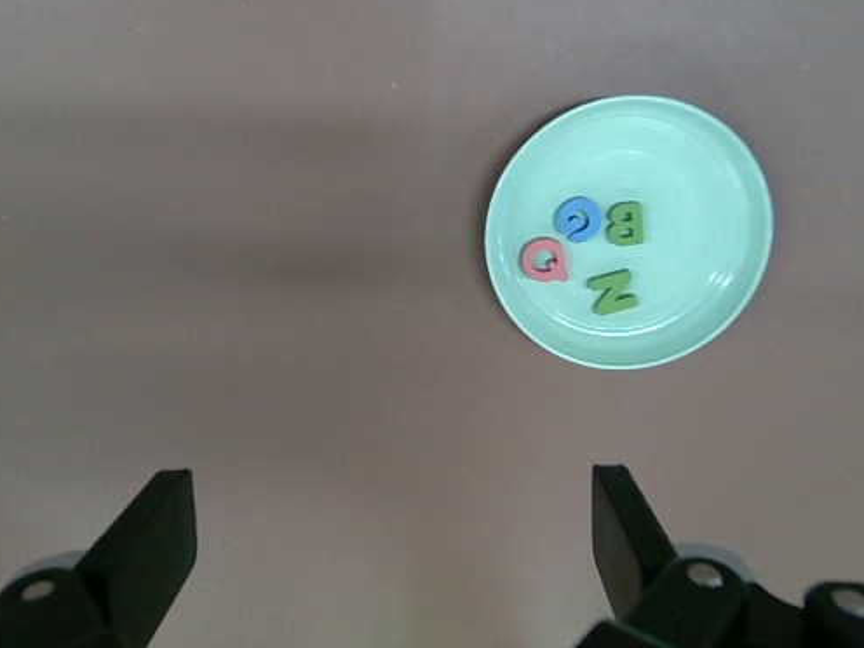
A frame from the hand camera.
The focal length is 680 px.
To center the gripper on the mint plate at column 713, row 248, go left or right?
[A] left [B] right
B
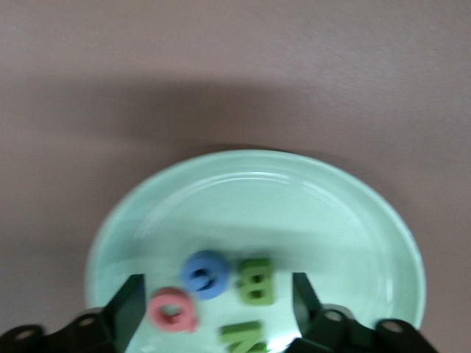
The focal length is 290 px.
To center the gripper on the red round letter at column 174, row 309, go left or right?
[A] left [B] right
A
